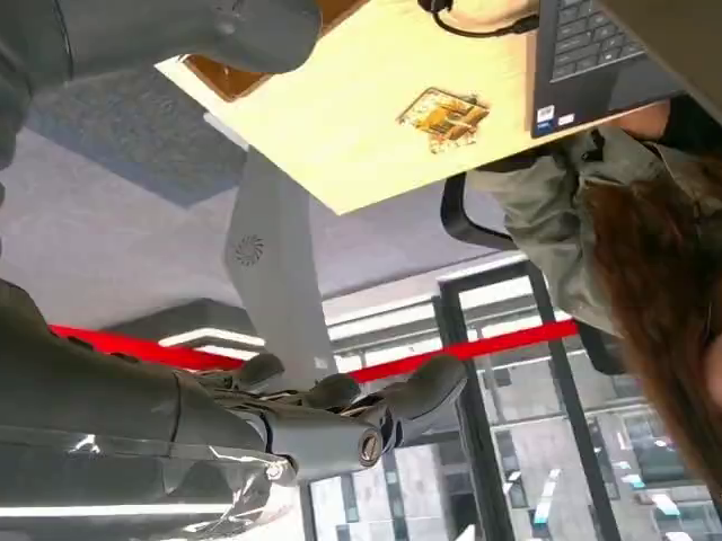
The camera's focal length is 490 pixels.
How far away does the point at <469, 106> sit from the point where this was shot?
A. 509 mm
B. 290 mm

A.

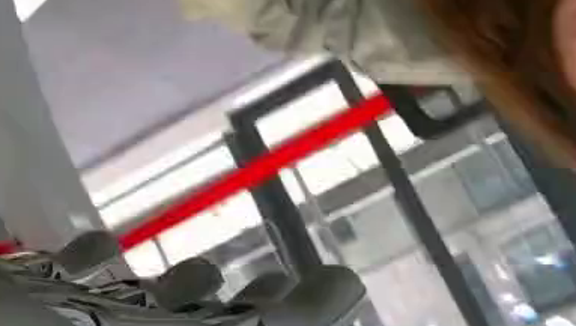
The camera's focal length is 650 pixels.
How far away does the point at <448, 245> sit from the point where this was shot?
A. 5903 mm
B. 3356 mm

B.

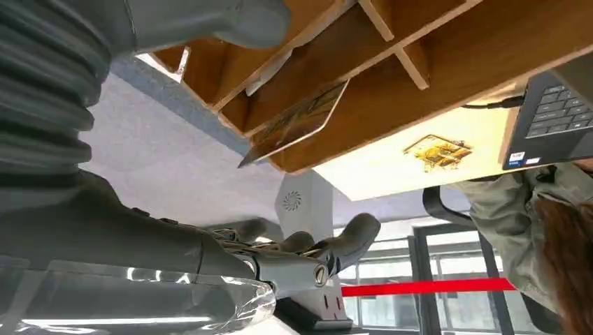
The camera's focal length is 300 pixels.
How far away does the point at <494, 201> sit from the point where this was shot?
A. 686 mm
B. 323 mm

A.

